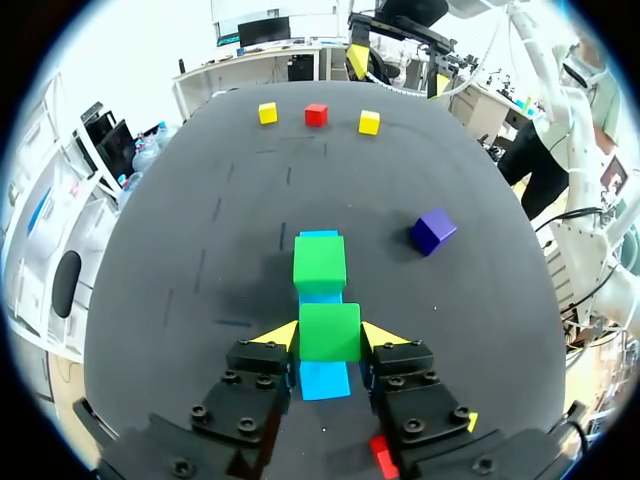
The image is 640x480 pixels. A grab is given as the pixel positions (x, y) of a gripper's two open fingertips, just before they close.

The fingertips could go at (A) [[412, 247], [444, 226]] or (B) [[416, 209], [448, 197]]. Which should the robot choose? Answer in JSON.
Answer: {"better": "A", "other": "misses"}

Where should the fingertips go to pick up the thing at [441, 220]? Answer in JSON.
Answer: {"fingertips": [[403, 224], [452, 249]]}

